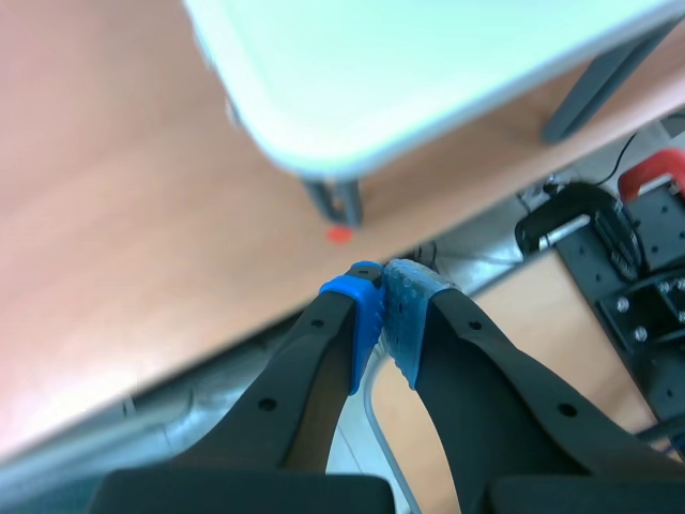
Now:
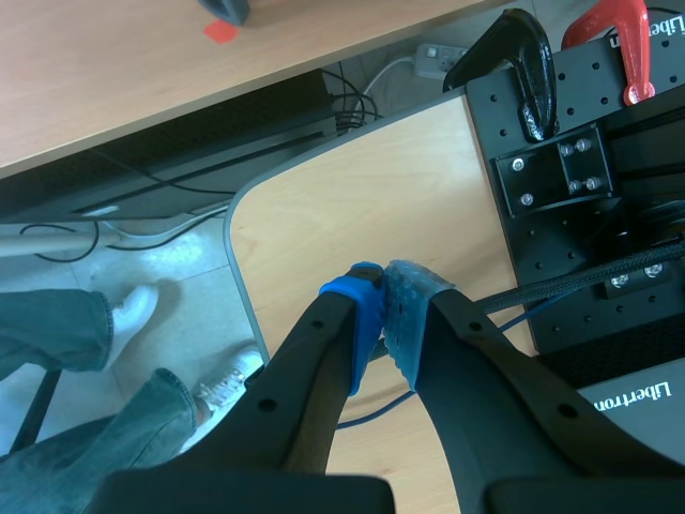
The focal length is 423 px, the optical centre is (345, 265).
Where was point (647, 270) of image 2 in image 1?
out of view
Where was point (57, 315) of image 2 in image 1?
hidden
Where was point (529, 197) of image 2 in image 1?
[642, 332]
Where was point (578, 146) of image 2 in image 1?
[677, 285]
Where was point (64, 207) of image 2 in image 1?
[188, 386]
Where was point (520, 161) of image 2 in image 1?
[624, 301]
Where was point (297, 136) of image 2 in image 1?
hidden
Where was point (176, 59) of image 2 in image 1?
[305, 261]
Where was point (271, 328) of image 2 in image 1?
[422, 491]
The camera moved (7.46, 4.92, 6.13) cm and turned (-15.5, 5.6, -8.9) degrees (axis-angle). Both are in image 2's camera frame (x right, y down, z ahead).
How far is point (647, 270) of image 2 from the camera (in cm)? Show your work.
Match in image 1: out of view, so can't triangulate
Estimated depth ≈ 36.0 cm
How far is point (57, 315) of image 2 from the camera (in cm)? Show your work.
Match in image 1: hidden, so can't triangulate
Estimated depth ≈ 93.0 cm
